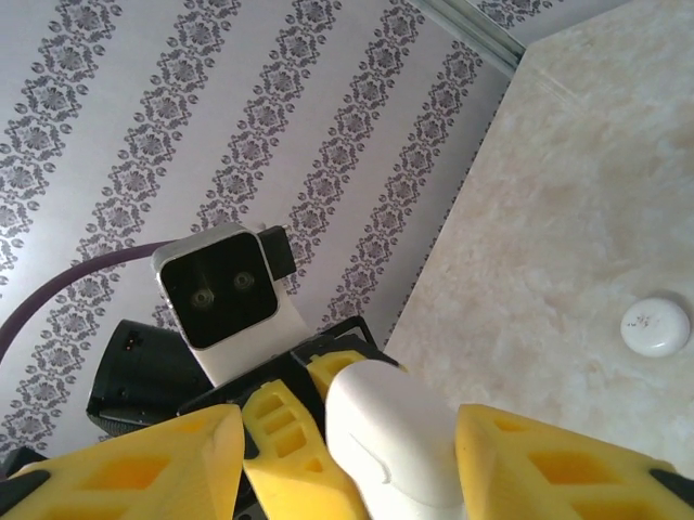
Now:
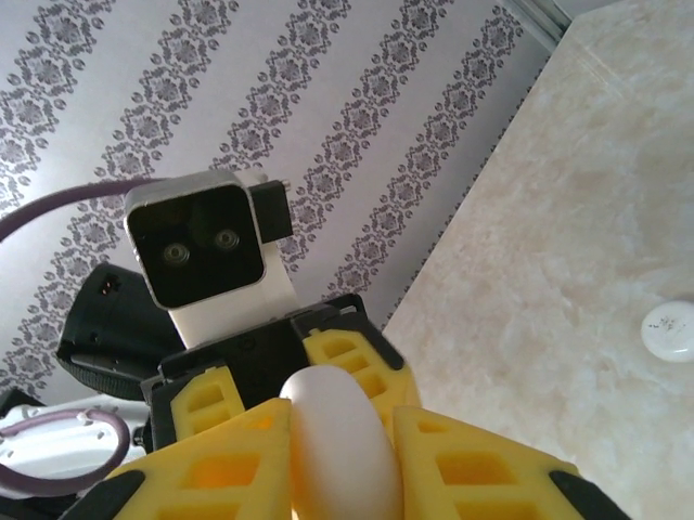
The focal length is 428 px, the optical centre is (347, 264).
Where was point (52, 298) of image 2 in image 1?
[49, 356]
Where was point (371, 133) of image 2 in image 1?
[350, 168]
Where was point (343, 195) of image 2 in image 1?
[328, 229]
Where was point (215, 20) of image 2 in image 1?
[193, 76]
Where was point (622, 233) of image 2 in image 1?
[594, 240]
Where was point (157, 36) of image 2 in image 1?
[139, 96]
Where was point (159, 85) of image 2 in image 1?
[144, 140]
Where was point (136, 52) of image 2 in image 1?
[120, 113]
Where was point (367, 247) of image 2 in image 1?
[356, 277]
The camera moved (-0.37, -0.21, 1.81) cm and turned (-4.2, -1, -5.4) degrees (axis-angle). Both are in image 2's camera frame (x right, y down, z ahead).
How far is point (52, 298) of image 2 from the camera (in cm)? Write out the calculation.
Same point in image 1: (49, 356)
Lens distortion: small
Without the rotation = (49, 356) rotated by (4.2, 1, 5.4) degrees = (57, 295)
Shift in x = 57 − 52 = 5 px, too small to triangulate
Estimated depth ≈ 64.6 cm
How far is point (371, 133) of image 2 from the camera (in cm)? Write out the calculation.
Same point in image 1: (350, 168)
Lens distortion: small
Without the rotation = (350, 168) rotated by (4.2, 1, 5.4) degrees = (368, 136)
Shift in x = 368 − 371 = -3 px, too small to triangulate
Estimated depth ≈ 70.7 cm
